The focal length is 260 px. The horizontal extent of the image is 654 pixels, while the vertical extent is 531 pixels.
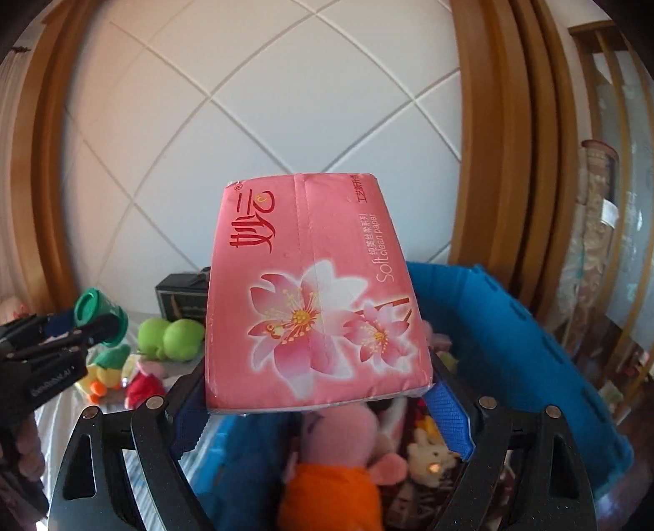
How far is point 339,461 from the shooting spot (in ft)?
0.629

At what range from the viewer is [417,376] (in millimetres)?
88

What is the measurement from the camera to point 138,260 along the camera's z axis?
741 mm

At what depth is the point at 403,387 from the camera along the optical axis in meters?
0.086

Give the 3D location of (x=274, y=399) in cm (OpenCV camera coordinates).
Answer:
(-1.9, 4.8, 8.3)

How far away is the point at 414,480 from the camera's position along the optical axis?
0.652ft

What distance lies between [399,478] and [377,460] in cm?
3.5

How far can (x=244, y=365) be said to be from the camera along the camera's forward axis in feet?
0.290

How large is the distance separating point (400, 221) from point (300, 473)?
1.863ft

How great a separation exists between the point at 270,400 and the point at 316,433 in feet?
0.591

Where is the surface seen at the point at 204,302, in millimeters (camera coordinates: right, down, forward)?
(-334, 98, 638)

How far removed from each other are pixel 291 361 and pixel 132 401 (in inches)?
21.50

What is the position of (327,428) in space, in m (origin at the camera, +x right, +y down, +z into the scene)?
(0.001, 0.161, 0.218)

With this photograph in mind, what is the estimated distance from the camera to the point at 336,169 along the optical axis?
1.910 feet

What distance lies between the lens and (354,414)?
22.9 centimetres

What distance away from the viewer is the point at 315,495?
15.8cm
